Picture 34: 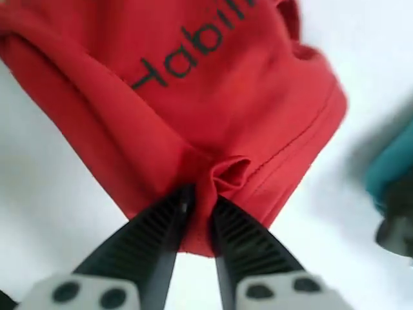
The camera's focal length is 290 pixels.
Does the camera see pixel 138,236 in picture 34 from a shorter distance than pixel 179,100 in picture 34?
yes
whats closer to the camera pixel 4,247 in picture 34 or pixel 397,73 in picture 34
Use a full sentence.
Checking pixel 4,247 in picture 34 against pixel 397,73 in picture 34, the one with less depth is pixel 397,73 in picture 34.
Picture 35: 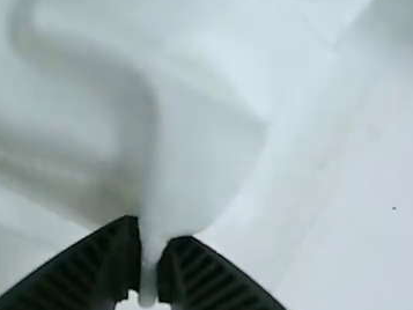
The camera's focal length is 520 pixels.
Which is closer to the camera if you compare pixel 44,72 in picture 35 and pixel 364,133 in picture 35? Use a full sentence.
Depth-wise, of pixel 44,72 in picture 35 and pixel 364,133 in picture 35, the nearer is pixel 44,72 in picture 35.
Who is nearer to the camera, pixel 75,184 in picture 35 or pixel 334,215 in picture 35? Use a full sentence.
Of pixel 75,184 in picture 35 and pixel 334,215 in picture 35, the shallower in depth is pixel 75,184 in picture 35.
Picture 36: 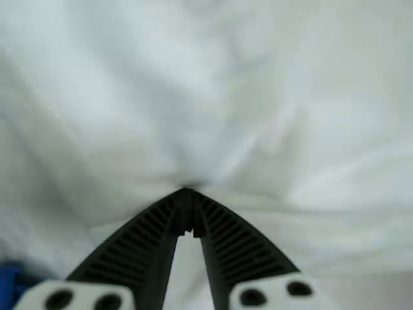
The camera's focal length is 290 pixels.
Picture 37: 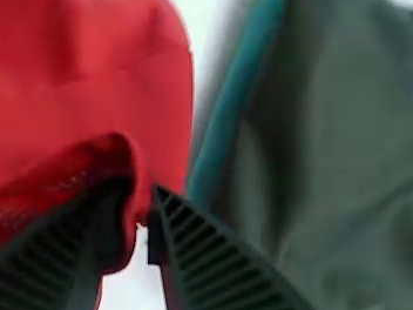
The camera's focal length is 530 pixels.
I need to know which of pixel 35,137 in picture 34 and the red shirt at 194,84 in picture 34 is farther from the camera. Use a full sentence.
Measured from the camera, the farther of pixel 35,137 in picture 34 and the red shirt at 194,84 in picture 34 is pixel 35,137 in picture 34.
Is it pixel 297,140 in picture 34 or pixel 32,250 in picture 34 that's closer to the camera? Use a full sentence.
Looking at pixel 297,140 in picture 34 and pixel 32,250 in picture 34, what sits nearer the lens is pixel 297,140 in picture 34.
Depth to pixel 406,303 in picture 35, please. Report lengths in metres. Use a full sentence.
Pixel 406,303 in picture 35 lies at roughly 0.191m from the camera.
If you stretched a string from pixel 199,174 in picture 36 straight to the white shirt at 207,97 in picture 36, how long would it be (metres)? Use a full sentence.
The 3D distance between pixel 199,174 in picture 36 and the white shirt at 207,97 in picture 36 comes to 0.033m.
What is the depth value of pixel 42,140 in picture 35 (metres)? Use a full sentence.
The depth of pixel 42,140 in picture 35 is 0.142m.
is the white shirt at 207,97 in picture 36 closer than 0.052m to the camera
no
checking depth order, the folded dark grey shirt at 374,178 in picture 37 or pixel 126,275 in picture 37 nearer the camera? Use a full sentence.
For the folded dark grey shirt at 374,178 in picture 37 versus pixel 126,275 in picture 37, closer to the camera is the folded dark grey shirt at 374,178 in picture 37.
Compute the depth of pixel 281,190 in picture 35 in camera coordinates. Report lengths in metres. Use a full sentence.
The distance from the camera to pixel 281,190 in picture 35 is 0.173m.
